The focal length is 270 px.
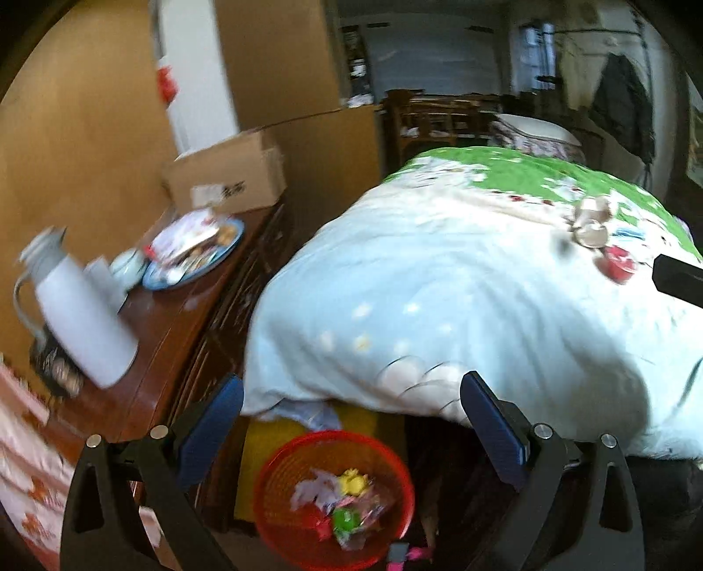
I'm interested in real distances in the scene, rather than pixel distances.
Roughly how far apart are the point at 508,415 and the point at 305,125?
3.496 feet

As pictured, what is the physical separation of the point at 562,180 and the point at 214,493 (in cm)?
103.9

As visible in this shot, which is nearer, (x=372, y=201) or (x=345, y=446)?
(x=345, y=446)

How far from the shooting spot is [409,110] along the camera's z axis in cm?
157.0

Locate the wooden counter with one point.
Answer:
(175, 316)

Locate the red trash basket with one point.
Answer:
(281, 514)

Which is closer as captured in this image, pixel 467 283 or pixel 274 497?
pixel 467 283

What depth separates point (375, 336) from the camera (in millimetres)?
243

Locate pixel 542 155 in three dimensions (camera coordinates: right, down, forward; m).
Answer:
(1.396, -1.060, 1.435)

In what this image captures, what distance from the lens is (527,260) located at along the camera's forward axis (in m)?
0.279

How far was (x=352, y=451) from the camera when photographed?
360mm

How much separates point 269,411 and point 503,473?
0.381 metres

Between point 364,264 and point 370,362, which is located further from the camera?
point 364,264

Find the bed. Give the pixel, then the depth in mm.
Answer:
(439, 286), 268 mm

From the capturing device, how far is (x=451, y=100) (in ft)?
6.249

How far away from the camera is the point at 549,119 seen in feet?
5.612

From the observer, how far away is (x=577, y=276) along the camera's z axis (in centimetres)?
24.6

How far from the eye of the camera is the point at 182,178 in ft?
2.435

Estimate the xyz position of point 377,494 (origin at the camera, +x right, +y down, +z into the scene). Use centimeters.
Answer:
(3.6, 30.2, 33.7)

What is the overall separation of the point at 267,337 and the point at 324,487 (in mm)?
269
